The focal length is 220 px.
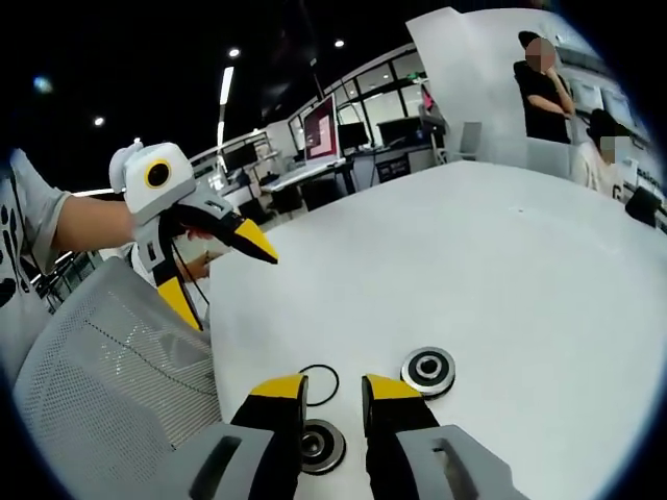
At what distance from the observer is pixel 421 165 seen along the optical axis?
6.425 feet

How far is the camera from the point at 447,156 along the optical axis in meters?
1.886

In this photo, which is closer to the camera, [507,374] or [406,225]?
[507,374]

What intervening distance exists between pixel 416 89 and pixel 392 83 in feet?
1.503

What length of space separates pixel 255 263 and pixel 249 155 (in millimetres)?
2869

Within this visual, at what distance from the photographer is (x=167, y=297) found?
134mm

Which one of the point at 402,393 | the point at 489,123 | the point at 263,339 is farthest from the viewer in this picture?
the point at 489,123

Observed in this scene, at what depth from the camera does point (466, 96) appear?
130.9cm

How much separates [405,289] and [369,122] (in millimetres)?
4101

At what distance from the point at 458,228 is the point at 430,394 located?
0.274 m

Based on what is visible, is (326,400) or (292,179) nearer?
(326,400)

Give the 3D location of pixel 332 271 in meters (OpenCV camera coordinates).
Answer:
(-0.004, 0.010, 0.313)

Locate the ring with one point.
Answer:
(324, 369)

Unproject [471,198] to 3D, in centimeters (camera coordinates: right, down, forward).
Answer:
(29.7, -14.5, 40.3)

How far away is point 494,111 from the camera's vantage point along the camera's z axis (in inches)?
45.18

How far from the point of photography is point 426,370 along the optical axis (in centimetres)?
13.7

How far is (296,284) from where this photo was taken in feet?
1.017

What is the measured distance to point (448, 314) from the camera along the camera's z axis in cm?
19.2
